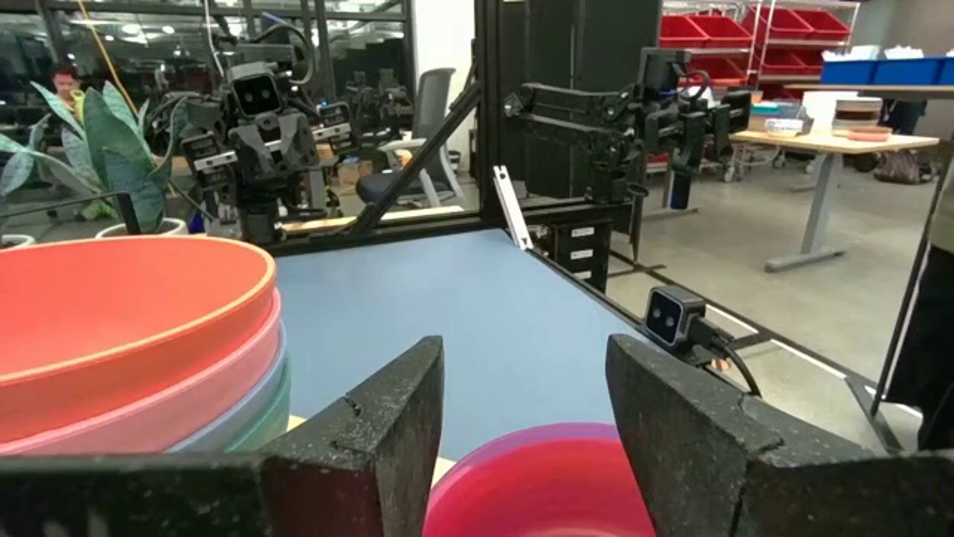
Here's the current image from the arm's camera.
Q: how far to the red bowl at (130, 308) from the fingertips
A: 9.5 in
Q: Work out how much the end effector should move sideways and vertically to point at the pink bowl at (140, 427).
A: left: 4.6 in, then down: 1.6 in
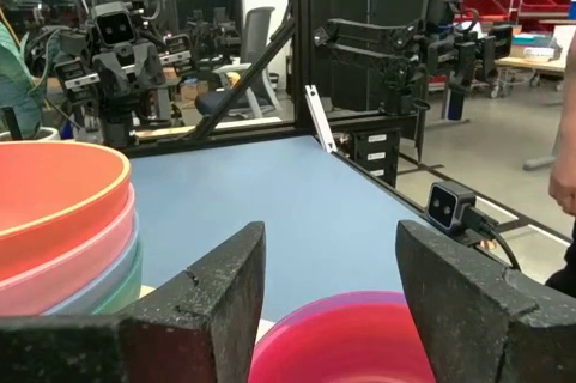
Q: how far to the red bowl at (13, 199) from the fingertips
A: 9.5 in
